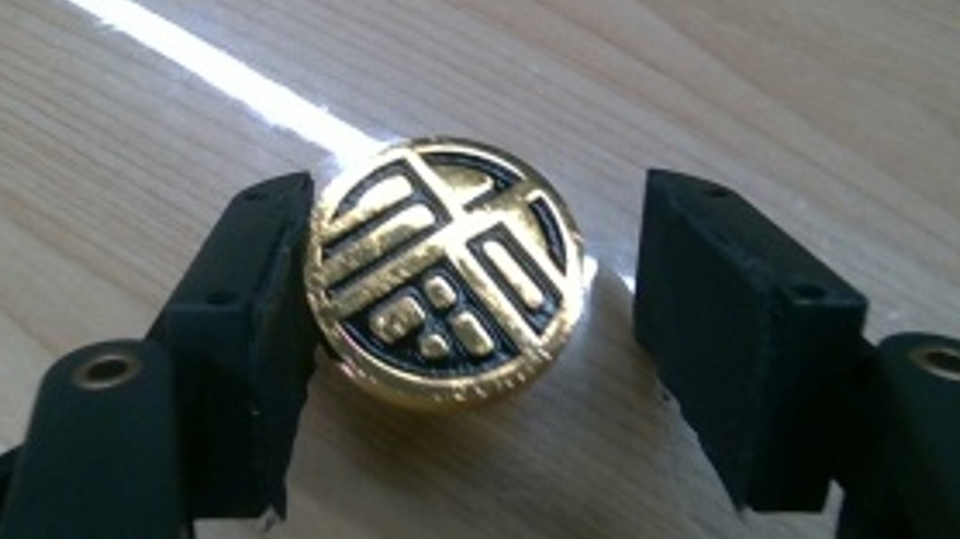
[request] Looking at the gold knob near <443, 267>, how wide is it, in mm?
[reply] Approximately 30 millimeters
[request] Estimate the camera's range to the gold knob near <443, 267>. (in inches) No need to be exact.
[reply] Approximately 3 inches
